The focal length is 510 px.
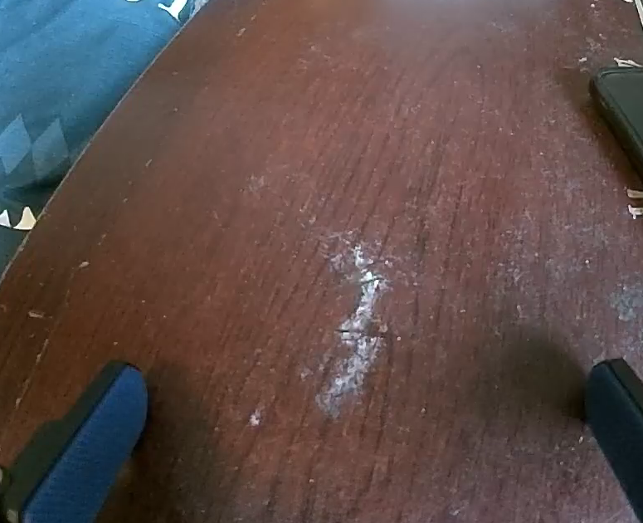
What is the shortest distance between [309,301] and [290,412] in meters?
0.034

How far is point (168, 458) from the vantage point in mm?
128

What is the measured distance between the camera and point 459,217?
0.545ft

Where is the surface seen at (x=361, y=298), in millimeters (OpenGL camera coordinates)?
(12, -11, -152)

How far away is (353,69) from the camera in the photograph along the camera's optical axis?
0.208m

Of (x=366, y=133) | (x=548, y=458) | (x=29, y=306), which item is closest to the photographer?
(x=548, y=458)

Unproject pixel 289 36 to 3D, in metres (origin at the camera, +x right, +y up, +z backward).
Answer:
(-0.016, 0.105, -0.224)

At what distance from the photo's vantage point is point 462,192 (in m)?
0.171

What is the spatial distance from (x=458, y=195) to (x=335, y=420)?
0.087 m

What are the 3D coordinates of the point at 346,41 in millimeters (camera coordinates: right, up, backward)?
(10, 101, -220)

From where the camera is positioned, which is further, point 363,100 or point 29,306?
point 363,100

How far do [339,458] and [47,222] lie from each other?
134mm

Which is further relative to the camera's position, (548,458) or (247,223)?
(247,223)

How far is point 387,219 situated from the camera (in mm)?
166

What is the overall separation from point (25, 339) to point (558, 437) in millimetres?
167

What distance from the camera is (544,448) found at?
123mm

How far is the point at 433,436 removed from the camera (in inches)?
5.06

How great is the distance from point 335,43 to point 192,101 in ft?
0.233

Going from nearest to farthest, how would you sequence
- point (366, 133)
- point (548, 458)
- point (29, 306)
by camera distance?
point (548, 458) < point (29, 306) < point (366, 133)

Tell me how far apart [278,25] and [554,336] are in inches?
7.35

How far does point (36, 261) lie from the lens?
16.5 centimetres

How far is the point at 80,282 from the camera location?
159mm

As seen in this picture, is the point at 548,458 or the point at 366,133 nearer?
the point at 548,458
